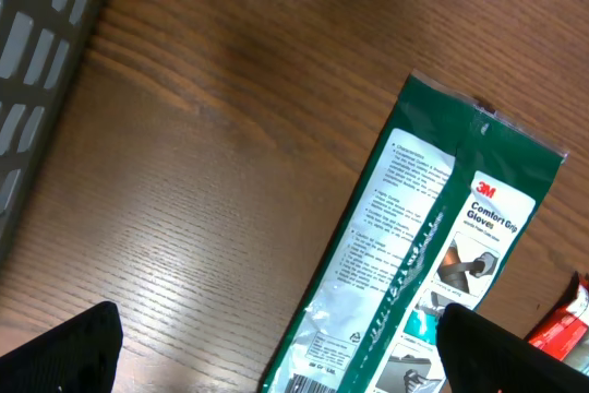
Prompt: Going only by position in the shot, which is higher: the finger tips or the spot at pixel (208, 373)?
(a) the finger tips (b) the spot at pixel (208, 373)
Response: a

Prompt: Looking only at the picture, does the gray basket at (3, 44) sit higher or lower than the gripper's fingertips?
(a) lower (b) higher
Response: b

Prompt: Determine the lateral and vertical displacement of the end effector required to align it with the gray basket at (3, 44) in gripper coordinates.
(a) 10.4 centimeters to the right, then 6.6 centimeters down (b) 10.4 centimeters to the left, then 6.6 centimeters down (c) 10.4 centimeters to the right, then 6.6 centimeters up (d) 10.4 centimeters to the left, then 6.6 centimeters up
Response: d

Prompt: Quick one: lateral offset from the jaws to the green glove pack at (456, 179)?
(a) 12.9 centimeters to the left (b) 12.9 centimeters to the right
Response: b

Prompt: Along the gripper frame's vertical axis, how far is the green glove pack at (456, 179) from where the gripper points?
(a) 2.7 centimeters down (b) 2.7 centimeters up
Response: a

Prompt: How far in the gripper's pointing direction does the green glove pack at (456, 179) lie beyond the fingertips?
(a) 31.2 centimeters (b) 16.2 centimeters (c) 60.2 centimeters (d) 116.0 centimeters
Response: b

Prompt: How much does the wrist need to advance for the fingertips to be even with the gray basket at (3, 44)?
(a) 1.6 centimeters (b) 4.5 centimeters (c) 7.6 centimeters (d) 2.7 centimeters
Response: c

